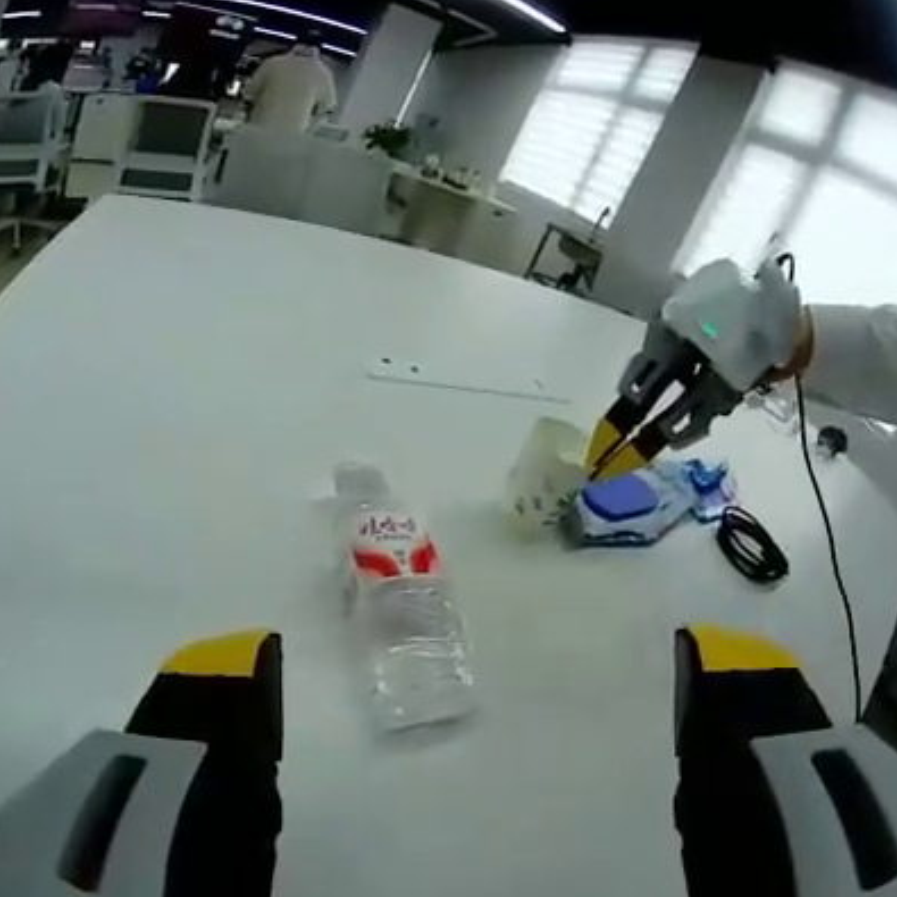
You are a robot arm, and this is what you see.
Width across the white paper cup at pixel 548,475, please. 4.9 centimeters.
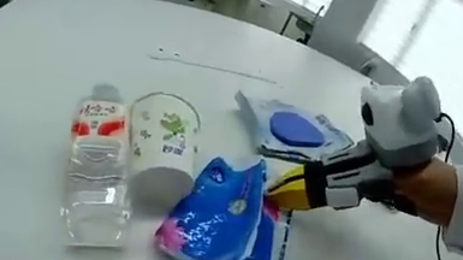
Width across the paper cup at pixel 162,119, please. 5.3 centimeters.
